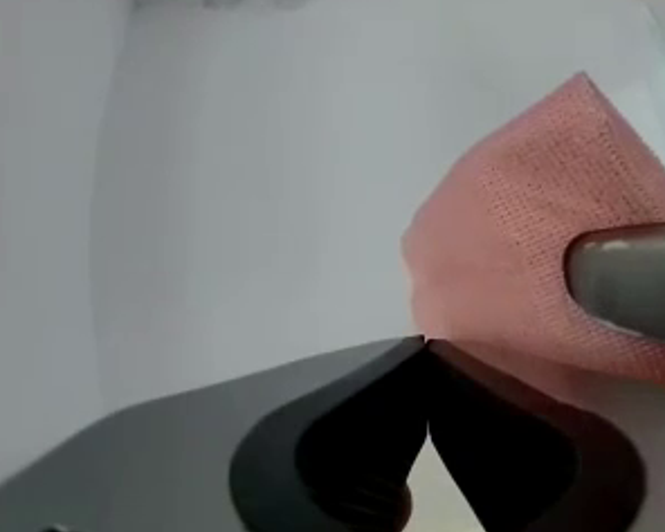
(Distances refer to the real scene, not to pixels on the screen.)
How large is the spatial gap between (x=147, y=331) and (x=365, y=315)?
0.460m

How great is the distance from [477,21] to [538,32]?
26.1cm

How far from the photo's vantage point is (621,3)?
2.917ft

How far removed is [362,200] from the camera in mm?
766

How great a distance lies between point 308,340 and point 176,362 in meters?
0.279

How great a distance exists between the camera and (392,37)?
30.67 inches

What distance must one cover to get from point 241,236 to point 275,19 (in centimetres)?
56.9

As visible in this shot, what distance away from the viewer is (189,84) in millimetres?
742

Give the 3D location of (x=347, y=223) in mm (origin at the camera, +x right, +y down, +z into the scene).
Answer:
(30, -93, 764)

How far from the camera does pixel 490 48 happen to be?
0.807 meters

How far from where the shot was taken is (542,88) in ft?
2.678

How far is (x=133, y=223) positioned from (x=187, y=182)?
147 mm

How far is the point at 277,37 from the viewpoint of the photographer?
2.486ft

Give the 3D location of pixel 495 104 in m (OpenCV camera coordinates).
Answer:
(0.448, -0.448, 0.800)

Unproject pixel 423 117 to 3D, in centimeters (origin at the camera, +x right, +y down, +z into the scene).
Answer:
(22.0, -37.2, 77.9)

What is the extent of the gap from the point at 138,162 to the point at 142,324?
34.1 centimetres

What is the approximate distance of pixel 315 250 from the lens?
760 mm

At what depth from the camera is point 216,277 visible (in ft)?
2.457
